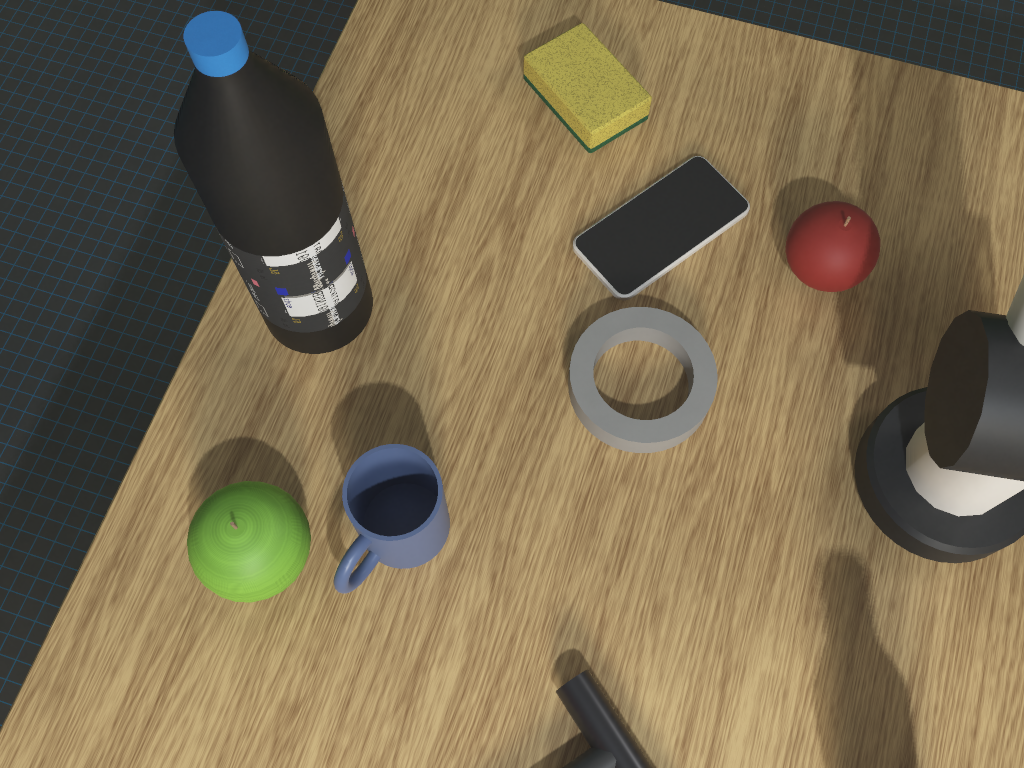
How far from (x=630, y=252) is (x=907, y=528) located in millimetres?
298

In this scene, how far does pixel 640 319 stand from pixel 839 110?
286 millimetres

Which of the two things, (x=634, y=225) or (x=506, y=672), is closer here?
(x=506, y=672)

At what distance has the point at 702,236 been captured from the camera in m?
0.83

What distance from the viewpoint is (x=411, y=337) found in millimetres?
803

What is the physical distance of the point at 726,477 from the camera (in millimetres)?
759

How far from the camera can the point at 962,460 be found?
590mm

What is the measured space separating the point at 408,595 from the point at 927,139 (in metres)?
0.58

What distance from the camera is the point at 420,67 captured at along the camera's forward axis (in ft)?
2.96

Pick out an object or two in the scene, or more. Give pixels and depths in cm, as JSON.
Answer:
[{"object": "sponge", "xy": [586, 87], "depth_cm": 85.8}, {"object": "bottle", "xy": [272, 188], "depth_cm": 58.7}]

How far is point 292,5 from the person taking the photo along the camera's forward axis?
2.05 meters

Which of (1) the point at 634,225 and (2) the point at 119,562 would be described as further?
(1) the point at 634,225

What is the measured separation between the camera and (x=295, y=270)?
0.67 m

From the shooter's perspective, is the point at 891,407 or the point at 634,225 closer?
the point at 891,407

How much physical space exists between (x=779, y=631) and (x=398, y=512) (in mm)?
286

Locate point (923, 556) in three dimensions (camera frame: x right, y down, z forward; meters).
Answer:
(0.296, 0.124, 0.730)

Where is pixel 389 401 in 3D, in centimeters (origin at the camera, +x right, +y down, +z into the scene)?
(-9.5, 1.4, 78.2)

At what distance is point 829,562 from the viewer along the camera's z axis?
735 mm
